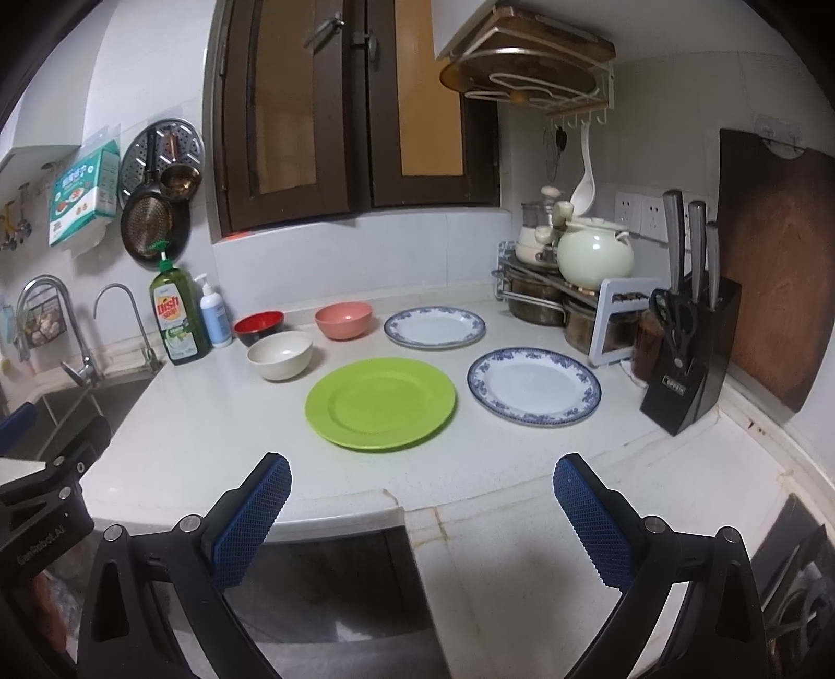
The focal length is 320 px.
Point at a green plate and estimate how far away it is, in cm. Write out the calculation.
Position in the image: (382, 402)
Edges: (304, 408), (456, 401)
Size in pixels = √((456 - 304)² + (408 - 401)²) = 152 px
Real size ≈ 21.9 cm
Distance from the camera = focal length · real size / size in pixels = 320 · 21.9 / 152 = 46.1 cm
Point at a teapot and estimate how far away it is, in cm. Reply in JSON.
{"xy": [594, 255], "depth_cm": 47.6}
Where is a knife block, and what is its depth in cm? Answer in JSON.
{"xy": [688, 365], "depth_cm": 32.6}
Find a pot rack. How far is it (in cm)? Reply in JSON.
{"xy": [549, 302], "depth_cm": 65.3}
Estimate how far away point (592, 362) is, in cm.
51.9
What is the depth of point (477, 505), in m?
0.31
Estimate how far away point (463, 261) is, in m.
0.81
